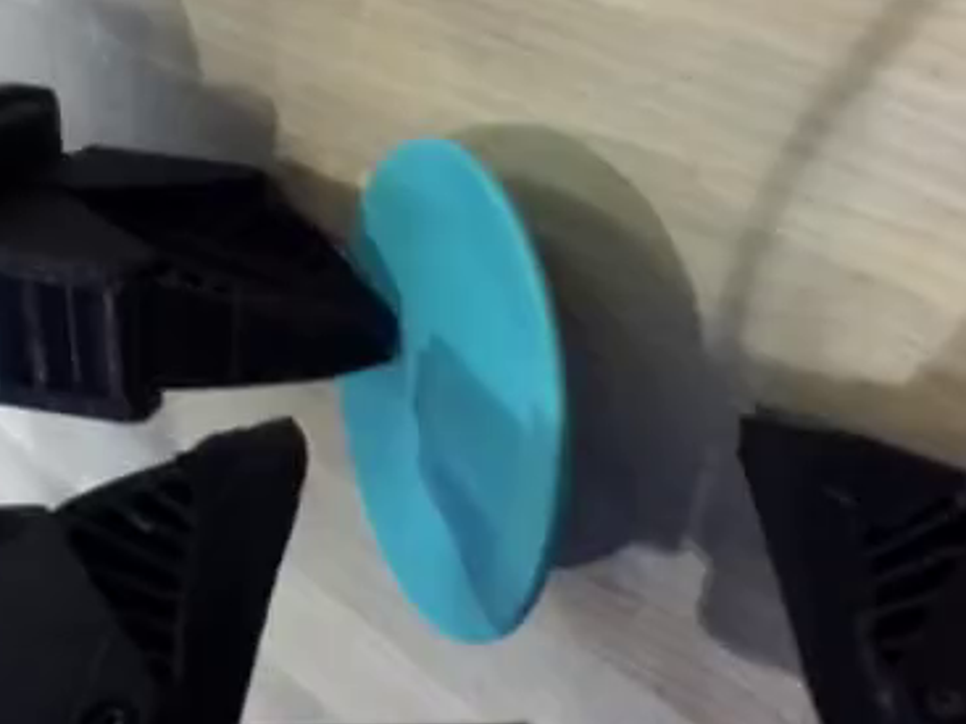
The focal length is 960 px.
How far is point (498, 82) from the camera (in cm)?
22.2
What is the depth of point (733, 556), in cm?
21.8
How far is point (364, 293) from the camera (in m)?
0.241
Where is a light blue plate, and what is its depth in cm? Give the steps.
Position in the image: (459, 409)
Opposite edges: (435, 139), (471, 641)
Size in pixels = √((471 − 435)² + (641 − 139)²) = 503 px
Actual size ≈ 11.1 cm
Distance from the camera = focal length × actual size ÷ size in pixels = 960 × 11.1 ÷ 503 = 21.2 cm
